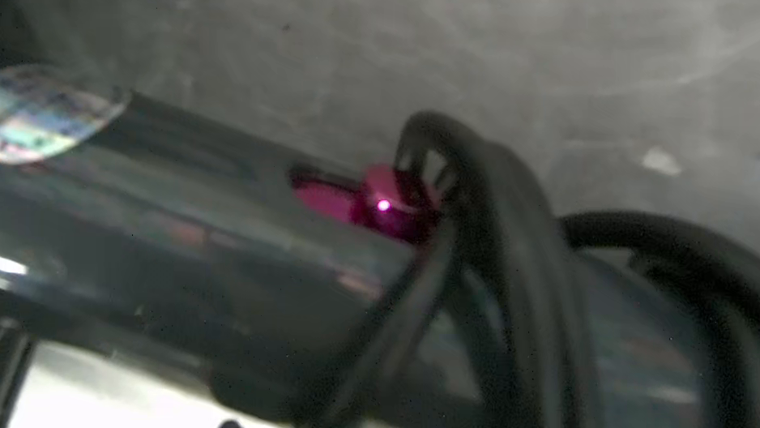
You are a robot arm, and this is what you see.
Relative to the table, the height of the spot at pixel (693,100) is 0in.
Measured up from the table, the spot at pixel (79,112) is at 1in.
